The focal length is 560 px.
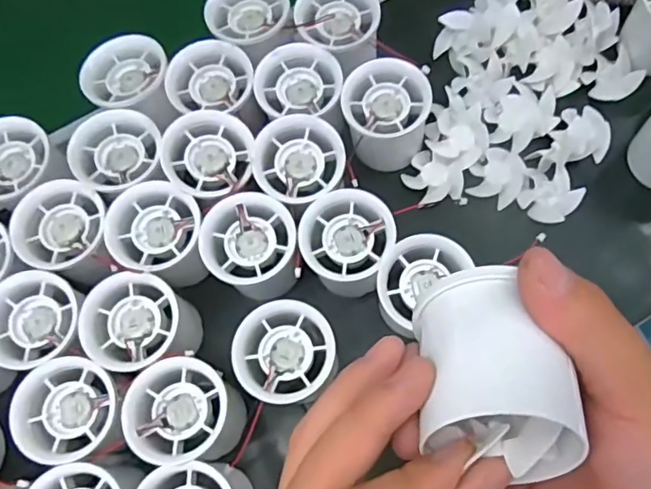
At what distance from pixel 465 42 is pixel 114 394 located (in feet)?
1.07

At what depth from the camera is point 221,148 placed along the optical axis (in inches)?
14.25

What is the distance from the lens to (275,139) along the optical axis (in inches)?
14.01

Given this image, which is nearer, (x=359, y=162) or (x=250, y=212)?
(x=250, y=212)

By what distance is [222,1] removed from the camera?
39.6 centimetres

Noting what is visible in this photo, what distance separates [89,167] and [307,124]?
139mm

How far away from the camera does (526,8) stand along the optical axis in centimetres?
41.1

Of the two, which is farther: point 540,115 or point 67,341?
point 540,115

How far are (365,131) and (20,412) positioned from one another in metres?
0.26

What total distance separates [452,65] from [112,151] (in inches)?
9.63

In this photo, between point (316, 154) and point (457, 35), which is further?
point (457, 35)

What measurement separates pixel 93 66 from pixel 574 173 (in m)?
0.33

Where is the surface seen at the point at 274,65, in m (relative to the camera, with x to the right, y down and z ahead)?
(-0.032, -0.117, 0.376)

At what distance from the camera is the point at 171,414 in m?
0.32

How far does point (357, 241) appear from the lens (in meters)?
0.34

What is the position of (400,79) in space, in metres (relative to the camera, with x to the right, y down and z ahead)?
(0.050, -0.106, 0.364)

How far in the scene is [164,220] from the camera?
1.159ft

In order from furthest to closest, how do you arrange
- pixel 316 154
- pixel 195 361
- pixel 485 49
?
pixel 485 49 > pixel 316 154 > pixel 195 361

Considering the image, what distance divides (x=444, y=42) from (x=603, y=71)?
115 millimetres

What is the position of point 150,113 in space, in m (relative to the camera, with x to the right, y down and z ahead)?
(-0.109, -0.082, 0.369)

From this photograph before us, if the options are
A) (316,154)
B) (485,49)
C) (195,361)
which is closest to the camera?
(195,361)

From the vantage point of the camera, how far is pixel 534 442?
6.22 inches

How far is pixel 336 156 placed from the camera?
34.9 centimetres
